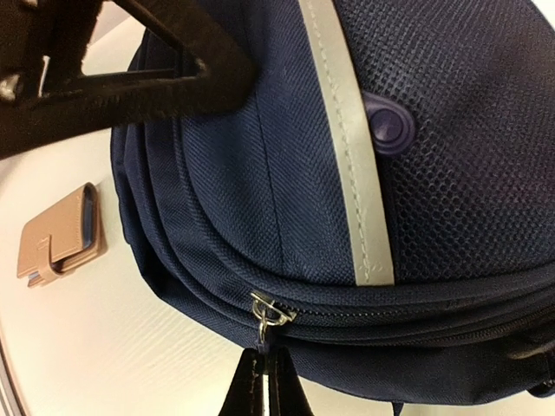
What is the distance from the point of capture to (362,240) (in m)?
0.08

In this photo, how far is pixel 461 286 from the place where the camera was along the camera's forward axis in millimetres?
72

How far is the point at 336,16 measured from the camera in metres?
0.07

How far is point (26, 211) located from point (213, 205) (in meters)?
0.34

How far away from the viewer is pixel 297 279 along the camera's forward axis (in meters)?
0.09

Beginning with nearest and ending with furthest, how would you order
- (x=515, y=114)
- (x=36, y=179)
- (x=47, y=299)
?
(x=515, y=114)
(x=47, y=299)
(x=36, y=179)

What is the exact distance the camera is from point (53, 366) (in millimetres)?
201

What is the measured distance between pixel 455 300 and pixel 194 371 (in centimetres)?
17.6

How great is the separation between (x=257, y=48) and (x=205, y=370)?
193 millimetres

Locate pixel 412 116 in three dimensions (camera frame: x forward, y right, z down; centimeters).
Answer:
(7.1, 3.7, -2.4)

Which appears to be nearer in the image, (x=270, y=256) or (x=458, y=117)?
(x=458, y=117)

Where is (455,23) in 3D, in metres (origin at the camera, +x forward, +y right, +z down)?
(0.063, 0.053, -0.053)

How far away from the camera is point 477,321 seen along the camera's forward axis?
3.41 inches

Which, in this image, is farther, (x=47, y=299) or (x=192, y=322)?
(x=47, y=299)

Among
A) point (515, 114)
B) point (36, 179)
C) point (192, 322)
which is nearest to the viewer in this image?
point (515, 114)

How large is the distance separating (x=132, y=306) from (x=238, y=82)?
0.655 ft

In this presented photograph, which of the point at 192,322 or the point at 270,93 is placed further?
the point at 192,322

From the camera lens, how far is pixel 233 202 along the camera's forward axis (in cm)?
9.5

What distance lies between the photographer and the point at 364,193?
0.08 metres

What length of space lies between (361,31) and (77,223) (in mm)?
256

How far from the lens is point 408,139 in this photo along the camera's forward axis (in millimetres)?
72

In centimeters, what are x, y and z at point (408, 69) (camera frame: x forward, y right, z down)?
(6.9, 3.7, -3.8)
